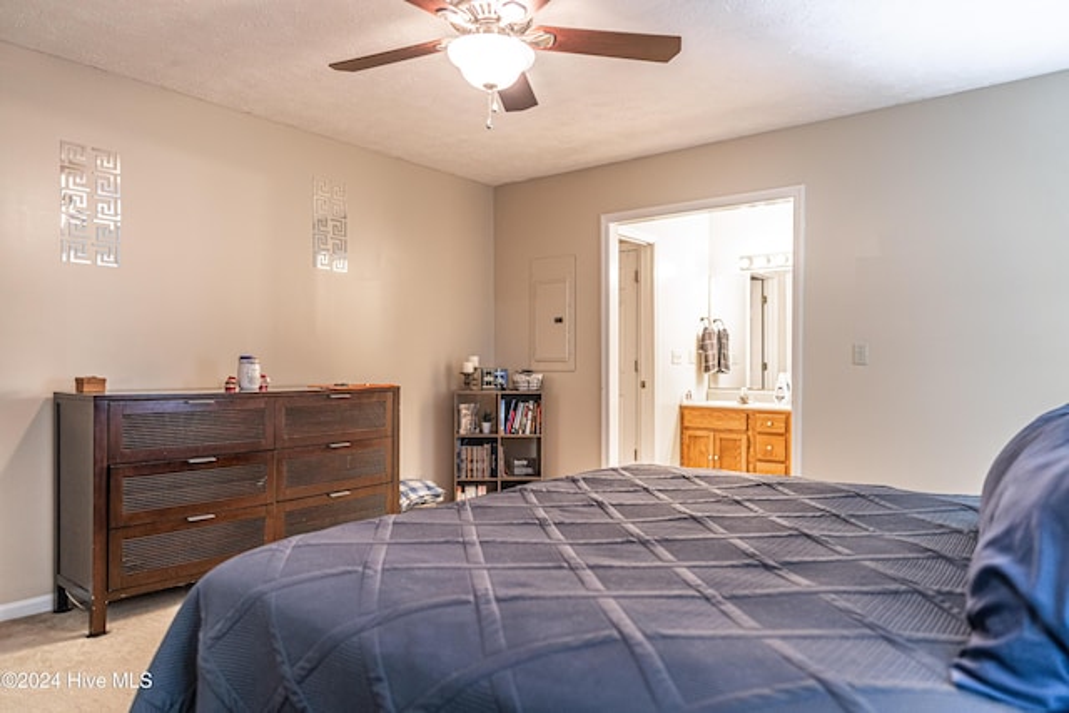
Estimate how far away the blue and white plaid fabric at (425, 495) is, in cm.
452.1
